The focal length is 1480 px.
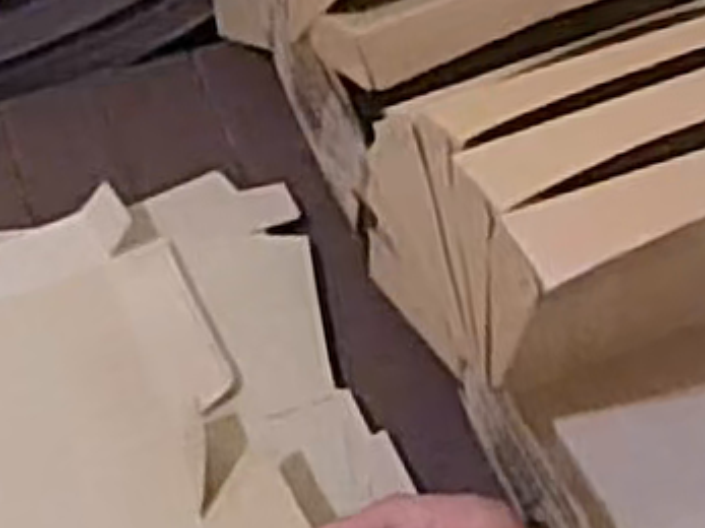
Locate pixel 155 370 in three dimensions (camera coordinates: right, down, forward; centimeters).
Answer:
(-9.1, 4.9, 67.9)

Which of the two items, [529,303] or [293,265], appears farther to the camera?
[293,265]

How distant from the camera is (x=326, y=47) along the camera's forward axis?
0.693 metres

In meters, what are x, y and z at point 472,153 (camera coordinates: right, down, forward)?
(0.044, -0.040, 0.540)

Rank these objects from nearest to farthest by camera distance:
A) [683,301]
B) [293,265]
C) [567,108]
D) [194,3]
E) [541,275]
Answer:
1. [541,275]
2. [567,108]
3. [683,301]
4. [293,265]
5. [194,3]

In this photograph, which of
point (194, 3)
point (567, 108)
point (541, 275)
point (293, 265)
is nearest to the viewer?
point (541, 275)

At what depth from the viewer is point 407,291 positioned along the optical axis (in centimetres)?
66.7

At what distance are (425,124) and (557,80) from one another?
0.053 meters

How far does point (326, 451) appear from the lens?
65.9 centimetres

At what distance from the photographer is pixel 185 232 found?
734 millimetres

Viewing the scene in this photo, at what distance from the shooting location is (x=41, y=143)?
0.801 m

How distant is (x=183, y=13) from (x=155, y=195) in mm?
145

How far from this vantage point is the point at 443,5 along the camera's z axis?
0.664 m

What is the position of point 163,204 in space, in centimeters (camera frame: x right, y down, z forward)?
(-9.6, -3.0, 75.1)

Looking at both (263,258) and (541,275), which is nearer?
(541,275)

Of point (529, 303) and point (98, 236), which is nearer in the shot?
point (529, 303)

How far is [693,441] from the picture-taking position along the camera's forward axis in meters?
0.635

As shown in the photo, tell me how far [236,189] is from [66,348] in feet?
0.417

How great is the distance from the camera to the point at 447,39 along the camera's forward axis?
2.193ft

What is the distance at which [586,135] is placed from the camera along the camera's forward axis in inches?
21.35

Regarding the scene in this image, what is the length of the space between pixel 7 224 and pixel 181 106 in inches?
4.85

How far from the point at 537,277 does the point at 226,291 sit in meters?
0.238
